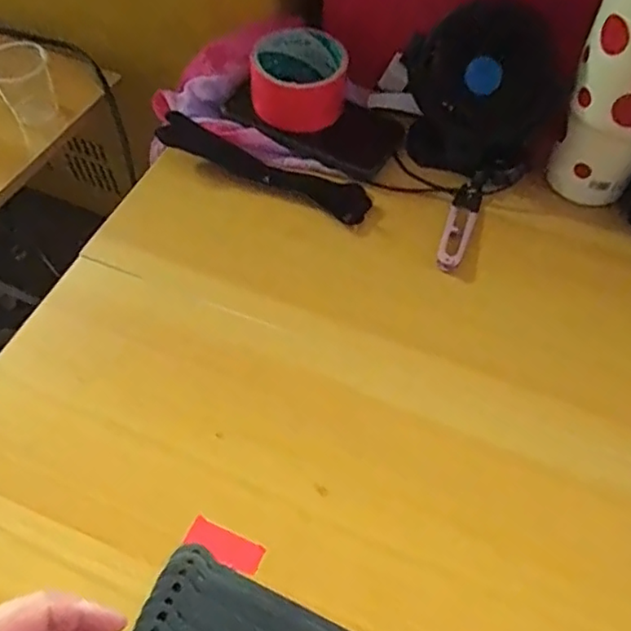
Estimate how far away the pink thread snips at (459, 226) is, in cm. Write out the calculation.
Endpoints: (473, 182), (444, 271)
Physical size ≈ 7.8 cm
Apparent size = √((473 - 444)² + (271 - 182)²) = 94 px
Focal length ≈ 610 px
Distance = focal length · physical size / apparent size = 610 · 7.8 / 94 = 50.6 cm
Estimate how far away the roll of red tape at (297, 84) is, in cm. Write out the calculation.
Endpoints: (299, 27), (299, 133)
Physical size ≈ 9.6 cm
Apparent size = 133 - 27 = 106 px
Distance = focal length · physical size / apparent size = 610 · 9.6 / 106 = 55.2 cm
